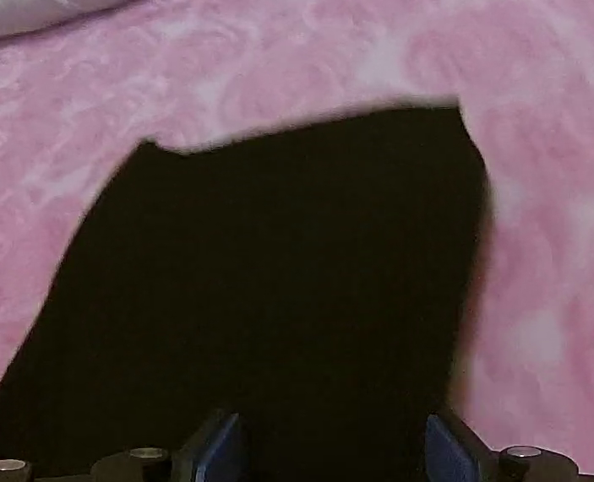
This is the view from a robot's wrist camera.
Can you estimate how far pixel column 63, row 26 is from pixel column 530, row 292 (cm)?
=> 89 cm
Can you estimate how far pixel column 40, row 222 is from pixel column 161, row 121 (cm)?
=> 13 cm
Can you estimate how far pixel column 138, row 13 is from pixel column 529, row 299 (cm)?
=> 69 cm
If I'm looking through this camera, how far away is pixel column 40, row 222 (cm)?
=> 49 cm
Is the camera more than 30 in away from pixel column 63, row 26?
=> yes
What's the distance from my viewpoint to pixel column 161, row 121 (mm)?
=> 526 mm
